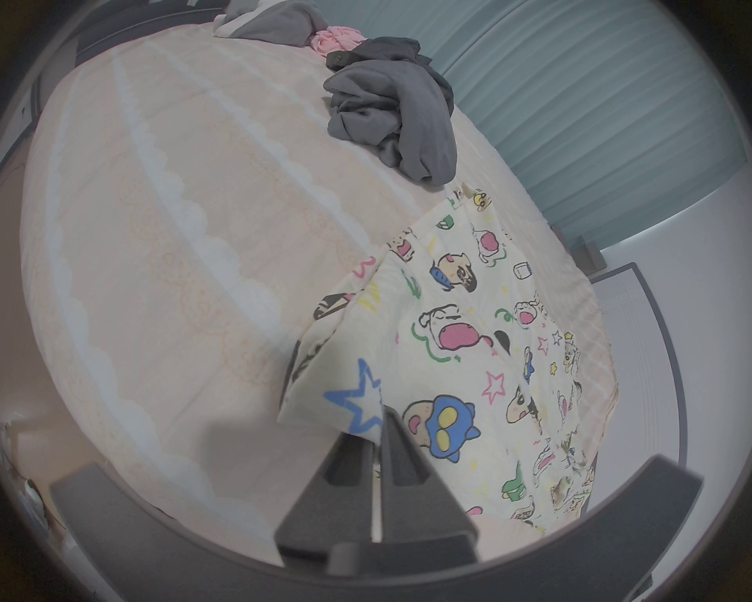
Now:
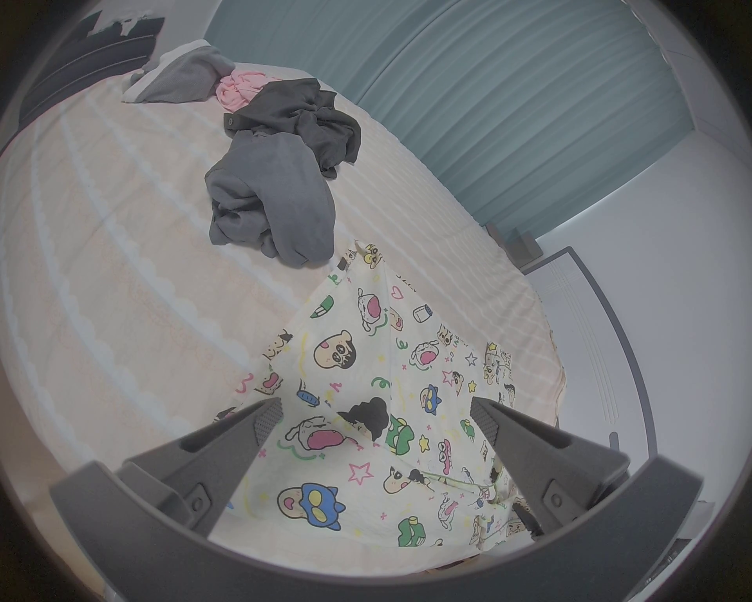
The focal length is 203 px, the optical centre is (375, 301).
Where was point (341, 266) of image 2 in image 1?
[455, 196]
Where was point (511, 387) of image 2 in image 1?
[579, 385]
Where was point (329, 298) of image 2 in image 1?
[449, 217]
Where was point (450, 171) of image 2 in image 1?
[522, 164]
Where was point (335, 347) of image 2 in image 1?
[457, 266]
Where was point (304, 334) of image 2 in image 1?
[431, 238]
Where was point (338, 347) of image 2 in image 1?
[459, 268]
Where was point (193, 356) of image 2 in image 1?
[300, 216]
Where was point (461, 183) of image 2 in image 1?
[531, 179]
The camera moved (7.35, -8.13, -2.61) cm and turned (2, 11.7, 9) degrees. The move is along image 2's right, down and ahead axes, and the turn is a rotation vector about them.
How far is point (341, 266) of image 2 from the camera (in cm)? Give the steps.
Match in image 1: (455, 196)
Lens distortion: too large to triangulate
Depth: about 25.8 cm
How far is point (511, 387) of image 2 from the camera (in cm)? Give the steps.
Match in image 1: (579, 385)
Lens distortion: too large to triangulate
Depth: about 42.2 cm
